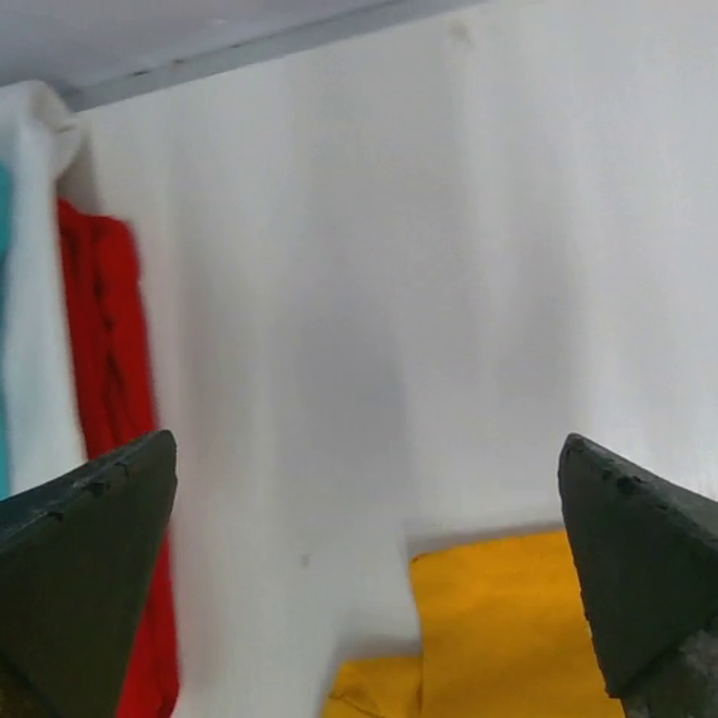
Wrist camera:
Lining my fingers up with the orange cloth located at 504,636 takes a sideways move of 5 centimetres right.
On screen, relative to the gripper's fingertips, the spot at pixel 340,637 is lower.
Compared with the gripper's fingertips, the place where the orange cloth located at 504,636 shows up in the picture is lower.
